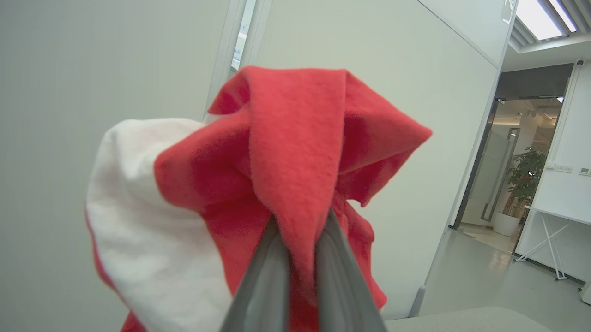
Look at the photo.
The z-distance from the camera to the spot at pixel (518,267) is 2.31 m.
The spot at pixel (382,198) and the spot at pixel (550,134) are 4.58 m apart.
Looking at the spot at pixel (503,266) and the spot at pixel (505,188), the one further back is the spot at pixel (505,188).
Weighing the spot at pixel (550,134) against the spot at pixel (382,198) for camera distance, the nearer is the spot at pixel (382,198).
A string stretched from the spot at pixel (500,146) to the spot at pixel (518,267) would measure 2.17 m.
